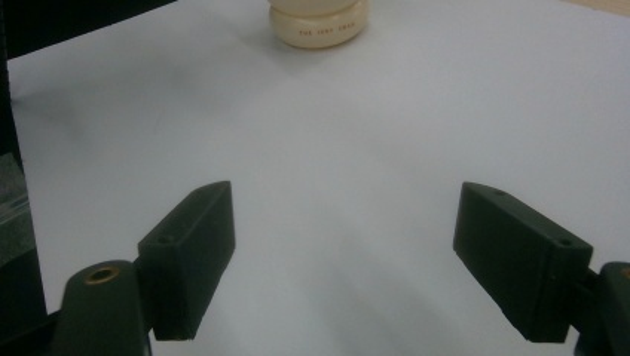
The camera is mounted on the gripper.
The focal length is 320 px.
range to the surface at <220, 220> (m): 0.090
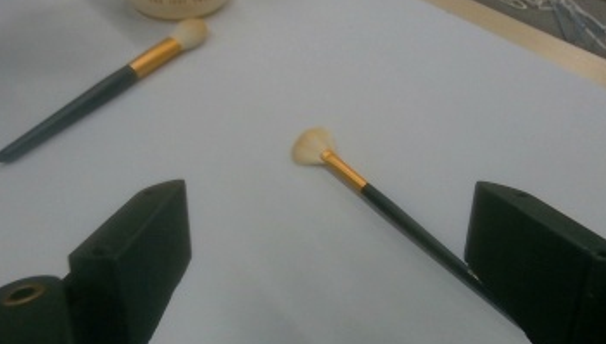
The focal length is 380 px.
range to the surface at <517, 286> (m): 0.084
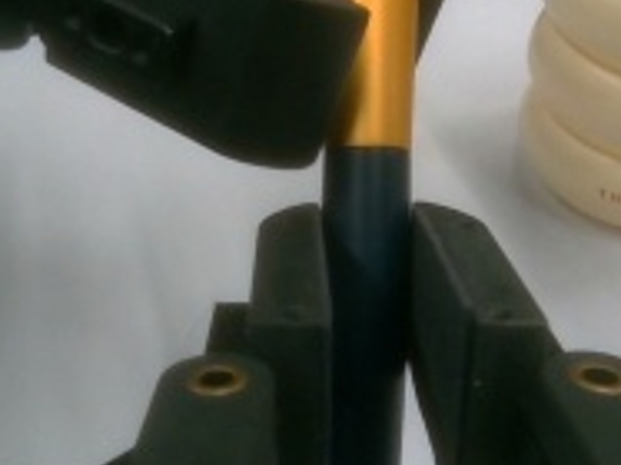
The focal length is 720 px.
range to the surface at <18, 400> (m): 0.243
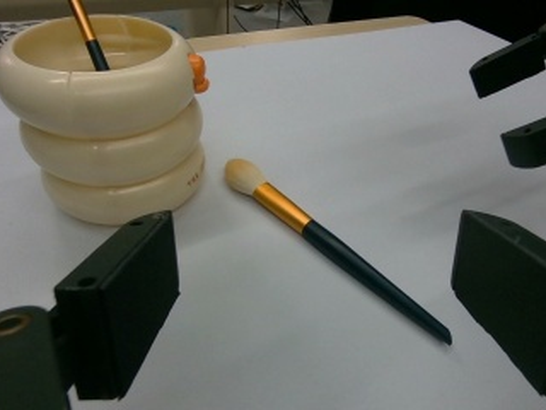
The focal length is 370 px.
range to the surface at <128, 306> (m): 0.074
